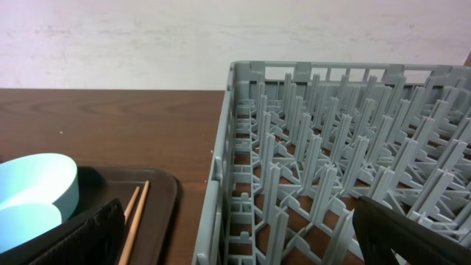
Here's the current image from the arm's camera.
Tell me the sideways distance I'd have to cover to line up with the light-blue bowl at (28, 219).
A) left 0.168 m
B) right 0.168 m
A
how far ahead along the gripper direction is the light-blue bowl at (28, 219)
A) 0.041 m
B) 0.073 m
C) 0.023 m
B
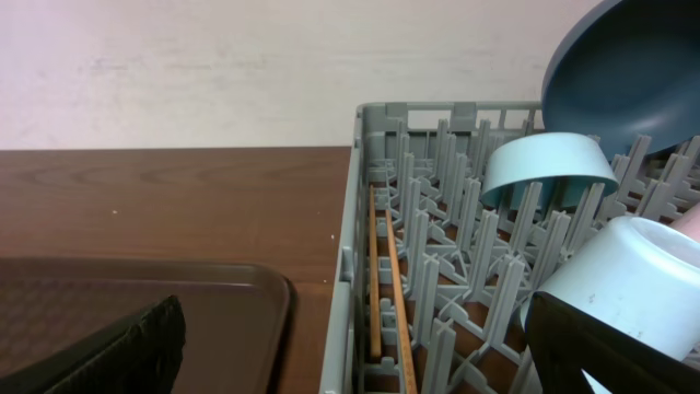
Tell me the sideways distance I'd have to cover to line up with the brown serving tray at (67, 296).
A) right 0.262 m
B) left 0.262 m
B
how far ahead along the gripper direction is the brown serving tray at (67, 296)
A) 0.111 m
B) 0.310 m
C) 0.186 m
C
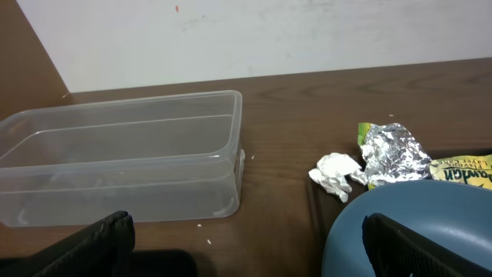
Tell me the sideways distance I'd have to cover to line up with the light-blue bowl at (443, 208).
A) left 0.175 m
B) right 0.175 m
B
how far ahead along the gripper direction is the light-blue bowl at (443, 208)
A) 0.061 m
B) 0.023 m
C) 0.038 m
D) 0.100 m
D
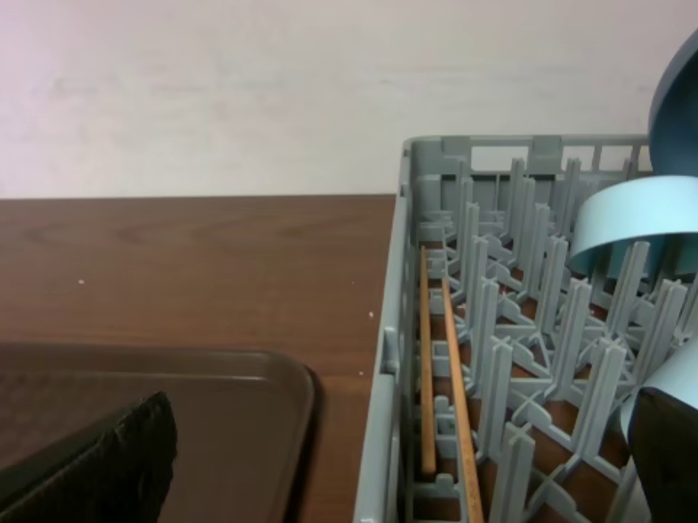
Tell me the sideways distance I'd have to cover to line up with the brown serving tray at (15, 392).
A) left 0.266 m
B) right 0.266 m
A
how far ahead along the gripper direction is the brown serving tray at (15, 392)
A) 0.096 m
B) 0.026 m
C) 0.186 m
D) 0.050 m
C
